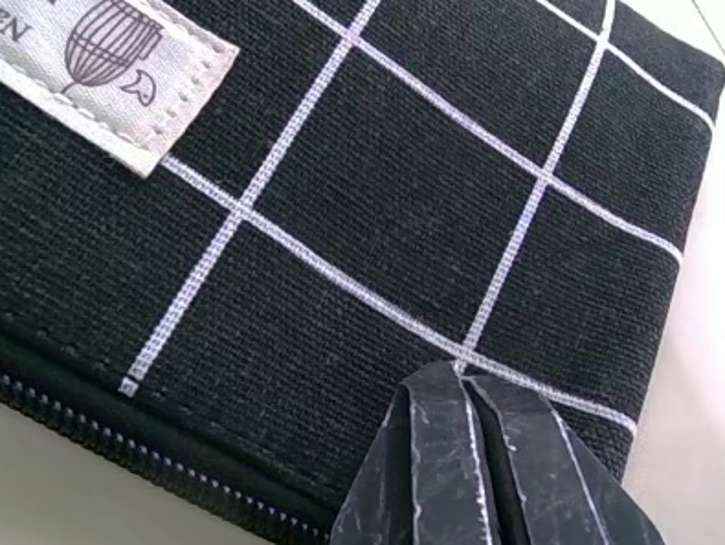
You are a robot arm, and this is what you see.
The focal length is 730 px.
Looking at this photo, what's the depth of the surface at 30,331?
Roughly 8cm
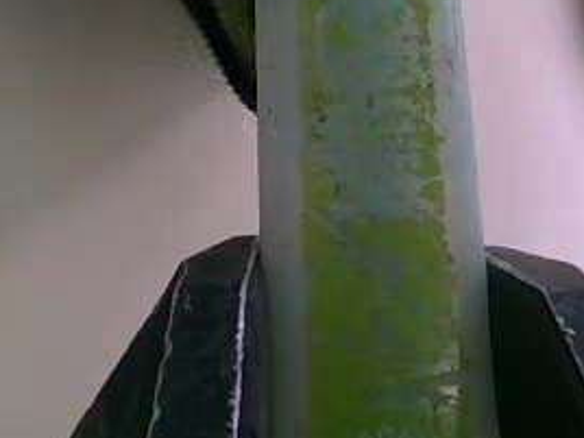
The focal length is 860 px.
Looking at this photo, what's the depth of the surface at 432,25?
Roughly 9cm
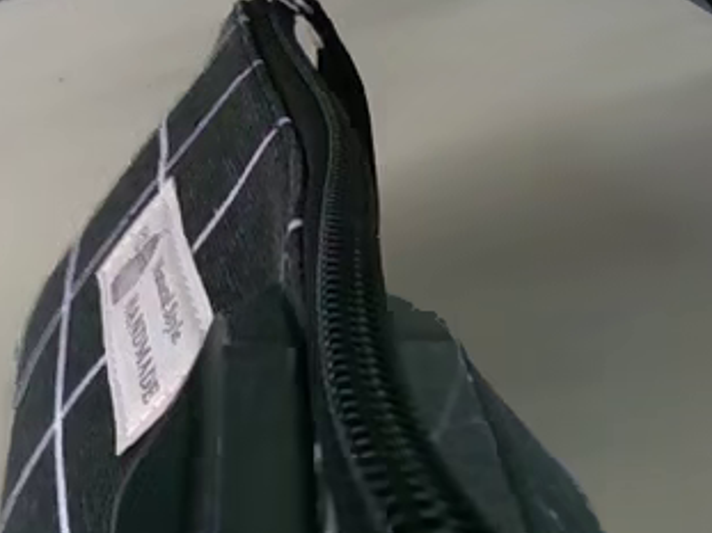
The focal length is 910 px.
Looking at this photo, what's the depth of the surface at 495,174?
Roughly 29cm
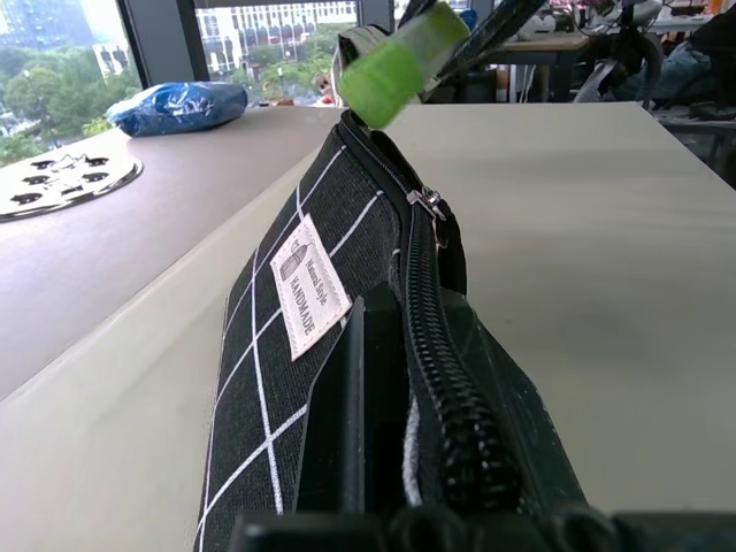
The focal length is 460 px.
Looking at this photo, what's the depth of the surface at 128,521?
Roughly 15cm
